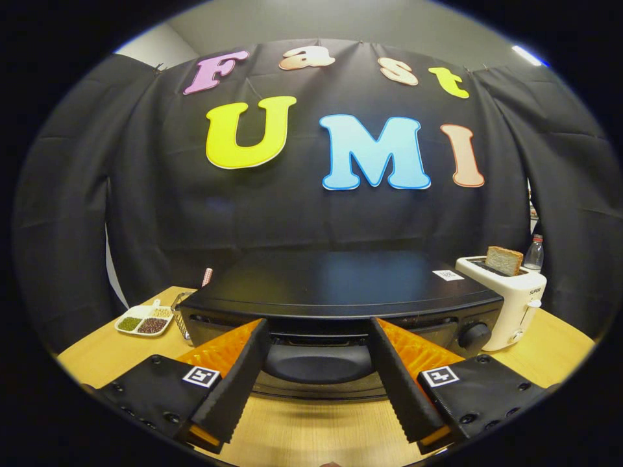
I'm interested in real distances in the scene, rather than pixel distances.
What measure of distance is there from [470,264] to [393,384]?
0.379 m

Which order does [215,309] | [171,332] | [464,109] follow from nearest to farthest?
[215,309]
[171,332]
[464,109]

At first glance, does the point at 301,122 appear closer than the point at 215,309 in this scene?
No

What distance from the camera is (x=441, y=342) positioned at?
0.136 meters

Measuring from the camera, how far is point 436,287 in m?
0.183

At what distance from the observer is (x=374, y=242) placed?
606 mm

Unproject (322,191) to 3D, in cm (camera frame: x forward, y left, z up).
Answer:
(59.0, -3.2, 14.0)

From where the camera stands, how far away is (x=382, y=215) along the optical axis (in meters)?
0.596

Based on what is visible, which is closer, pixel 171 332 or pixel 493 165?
pixel 171 332

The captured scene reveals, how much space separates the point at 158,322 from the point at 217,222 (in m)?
0.383

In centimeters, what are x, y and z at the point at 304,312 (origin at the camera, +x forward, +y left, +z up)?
(15.2, 0.6, -7.1)

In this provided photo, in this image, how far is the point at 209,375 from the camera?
0.060m

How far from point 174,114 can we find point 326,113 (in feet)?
2.000

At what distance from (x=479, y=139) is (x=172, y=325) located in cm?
122.6

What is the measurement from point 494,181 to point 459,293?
78.0 centimetres

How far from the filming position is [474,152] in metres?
0.568

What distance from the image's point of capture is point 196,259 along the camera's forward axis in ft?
2.008

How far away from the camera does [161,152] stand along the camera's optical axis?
22.41 inches

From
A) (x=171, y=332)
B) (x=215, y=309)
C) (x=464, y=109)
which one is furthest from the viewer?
(x=464, y=109)

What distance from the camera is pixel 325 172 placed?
0.584 meters

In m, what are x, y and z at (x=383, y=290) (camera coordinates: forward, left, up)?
(0.191, -0.071, -0.064)

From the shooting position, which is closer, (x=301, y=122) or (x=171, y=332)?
(x=171, y=332)

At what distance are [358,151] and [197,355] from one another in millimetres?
644
